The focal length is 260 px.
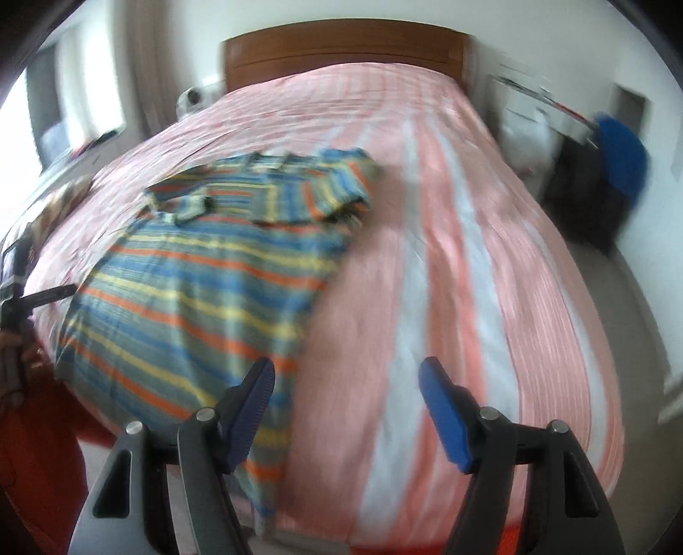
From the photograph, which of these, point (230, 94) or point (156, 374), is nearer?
point (156, 374)

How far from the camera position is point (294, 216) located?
31.5 cm

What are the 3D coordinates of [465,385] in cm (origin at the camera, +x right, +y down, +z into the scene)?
(9.4, 7.2, 18.1)

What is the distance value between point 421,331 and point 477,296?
0.073 metres

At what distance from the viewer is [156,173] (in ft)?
1.570

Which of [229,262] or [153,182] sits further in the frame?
[153,182]

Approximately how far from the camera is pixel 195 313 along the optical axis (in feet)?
0.717

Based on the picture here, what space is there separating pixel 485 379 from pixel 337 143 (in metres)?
0.531

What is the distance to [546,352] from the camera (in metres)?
0.191

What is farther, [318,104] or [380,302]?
[318,104]

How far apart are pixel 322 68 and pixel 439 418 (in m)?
1.791

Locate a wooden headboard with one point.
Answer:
[342,47]

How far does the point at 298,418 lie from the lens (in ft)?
0.561

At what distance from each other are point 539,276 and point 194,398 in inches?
14.60

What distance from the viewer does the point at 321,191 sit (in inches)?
13.85

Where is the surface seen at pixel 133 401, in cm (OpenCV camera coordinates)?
(-18.7, 9.6, 16.2)

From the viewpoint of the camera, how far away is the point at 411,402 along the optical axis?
0.174 metres

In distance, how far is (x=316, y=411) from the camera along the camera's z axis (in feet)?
0.572
